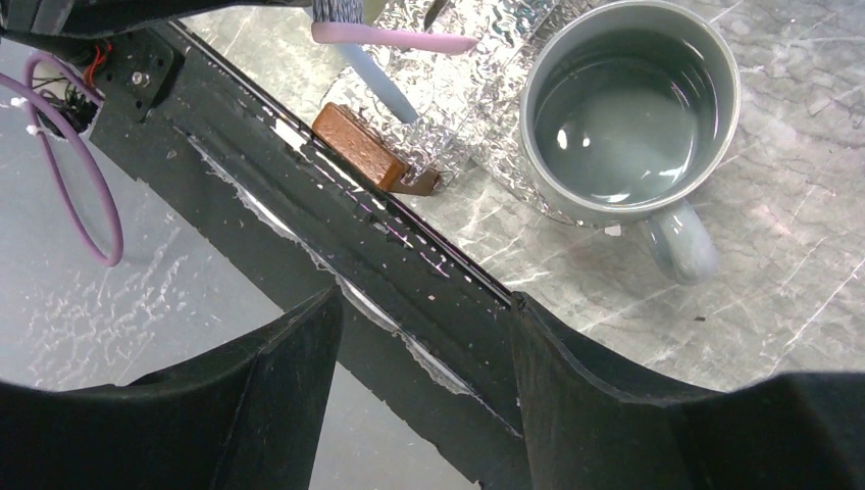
> Quick one: depth of the grey mug? Reply in plain English.
It's about 20.7 centimetres away.
> Does the extended centerline of the gripper come within 4.5 centimetres of the grey mug?
no
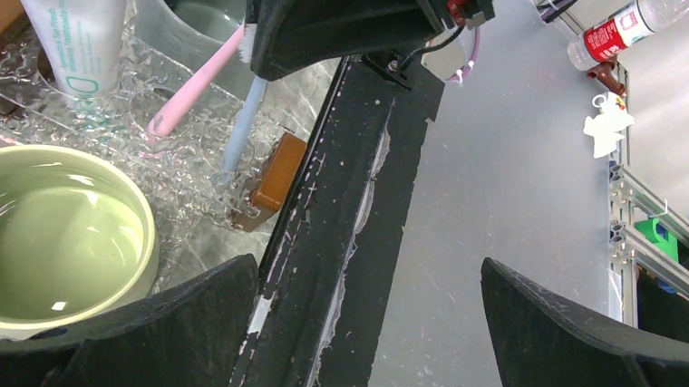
> Quick one: depth of the toothpaste? Reply in plain English.
It's about 19.2 centimetres away.
